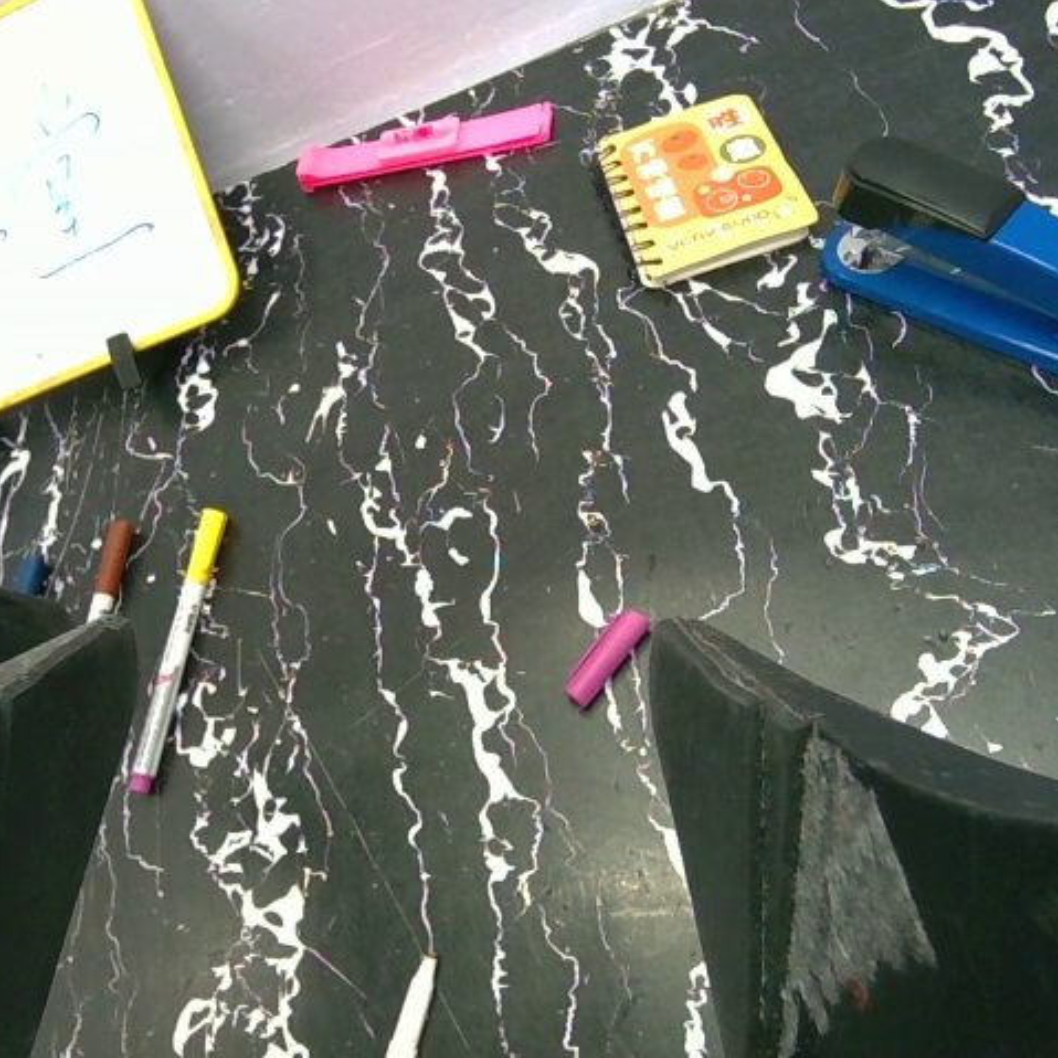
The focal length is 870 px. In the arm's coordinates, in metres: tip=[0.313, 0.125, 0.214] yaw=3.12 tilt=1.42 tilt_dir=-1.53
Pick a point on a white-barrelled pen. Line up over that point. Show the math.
White-barrelled pen: at (425, 981)
Going straight down, the gripper lands at: (616, 839)
Error right in the picture ≈ -0.072 m
Error up in the picture ≈ -0.044 m
Picture right, in the arm's axes = (cos(yaw), sin(yaw)) = (cos(3.12), sin(3.12)) = (-1.000, 0.022)
Picture up, in the arm's axes = (-sin(yaw), cos(yaw)) = (-0.022, -1.000)
Move = error right × picture right + error up × picture up = -0.072 × (-1.000, 0.022) + (-0.044) × (-0.022, -1.000) = (0.073, 0.042) m
Target = tip + move = (0.313, 0.125) + (0.073, 0.042) = (0.386, 0.167) m
Length of the move = √(0.073² + 0.042²) = 0.084 m
Lined up before the move (within 0.02 m)? 0.084 ≥ 0.02, so no
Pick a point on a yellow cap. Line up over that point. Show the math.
Yellow cap: at (213, 522)
Going straight down, the gripper lands at: (616, 839)
Error right in the picture ≈ -0.180 m
Error up in the picture ≈ 0.163 m
Picture right, in the arm's axes = (cos(yaw), sin(yaw)) = (cos(3.12), sin(3.12)) = (-1.000, 0.022)
Picture up, in the arm's axes = (-sin(yaw), cos(yaw)) = (-0.022, -1.000)
Move = error right × picture right + error up × picture up = -0.180 × (-1.000, 0.022) + 0.163 × (-0.022, -1.000) = (0.176, -0.167) m
Target = tip + move = (0.313, 0.125) + (0.176, -0.167) = (0.489, -0.042) m
Length of the move = √(0.176² + (-0.167)²) = 0.243 m
Lined up before the move (within 0.02 m)? 0.243 ≥ 0.02, so no
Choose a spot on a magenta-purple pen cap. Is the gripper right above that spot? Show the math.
Magenta-purple pen cap: at (626, 628)
Going straight down, the gripper lands at: (616, 839)
Error right in the picture ≈ 0.014 m
Error up in the picture ≈ 0.075 m
Picture right, in the arm's axes = (cos(yaw), sin(yaw)) = (cos(3.12), sin(3.12)) = (-1.000, 0.022)
Picture up, in the arm's axes = (-sin(yaw), cos(yaw)) = (-0.022, -1.000)
Move = error right × picture right + error up × picture up = 0.014 × (-1.000, 0.022) + 0.075 × (-0.022, -1.000) = (-0.016, -0.075) m
Target = tip + move = (0.313, 0.125) + (-0.016, -0.075) = (0.297, 0.050) m
Length of the move = √((-0.016)² + (-0.075)²) = 0.077 m
Lined up (within 0.02 m)? 0.077 ≥ 0.02, so no
